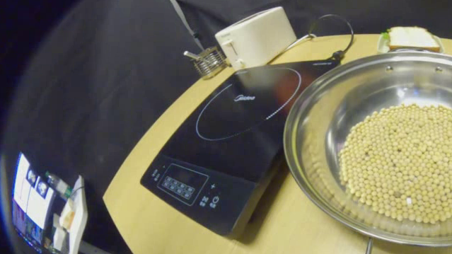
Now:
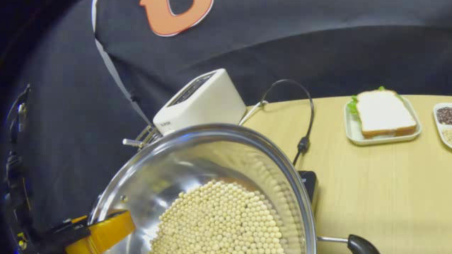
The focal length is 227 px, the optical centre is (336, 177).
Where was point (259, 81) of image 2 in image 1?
[310, 21]
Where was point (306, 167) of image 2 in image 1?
hidden
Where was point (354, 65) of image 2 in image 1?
[395, 14]
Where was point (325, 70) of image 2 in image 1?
[370, 16]
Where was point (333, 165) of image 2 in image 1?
hidden
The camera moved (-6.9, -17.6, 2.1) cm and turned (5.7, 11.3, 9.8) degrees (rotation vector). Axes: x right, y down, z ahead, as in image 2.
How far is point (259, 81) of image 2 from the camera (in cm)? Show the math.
In image 1: (310, 21)
Lens distortion: too large to triangulate
Depth by eye ~ 60.5 cm
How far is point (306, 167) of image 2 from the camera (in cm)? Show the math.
In image 1: hidden, so can't triangulate
Depth by eye ~ 42.2 cm
